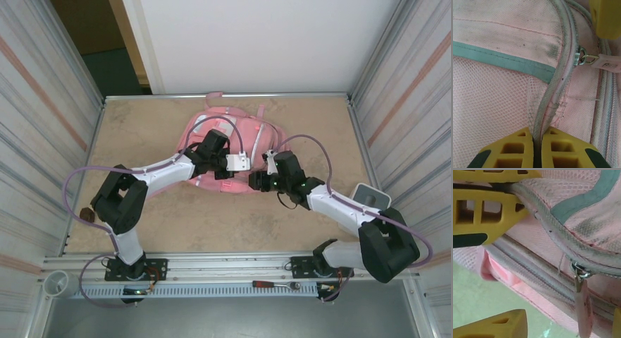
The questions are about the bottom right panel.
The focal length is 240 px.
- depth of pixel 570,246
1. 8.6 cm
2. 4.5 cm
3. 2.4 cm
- 1.
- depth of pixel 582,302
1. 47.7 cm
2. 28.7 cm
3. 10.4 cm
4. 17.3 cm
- 3.
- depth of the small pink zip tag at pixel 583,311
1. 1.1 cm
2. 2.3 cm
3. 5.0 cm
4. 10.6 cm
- 4.
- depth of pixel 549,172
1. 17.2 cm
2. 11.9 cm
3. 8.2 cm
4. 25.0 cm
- 2.
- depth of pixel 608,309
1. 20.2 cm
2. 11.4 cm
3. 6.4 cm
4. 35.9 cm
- 2.
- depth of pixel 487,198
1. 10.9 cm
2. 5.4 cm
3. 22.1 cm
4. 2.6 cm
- 1.
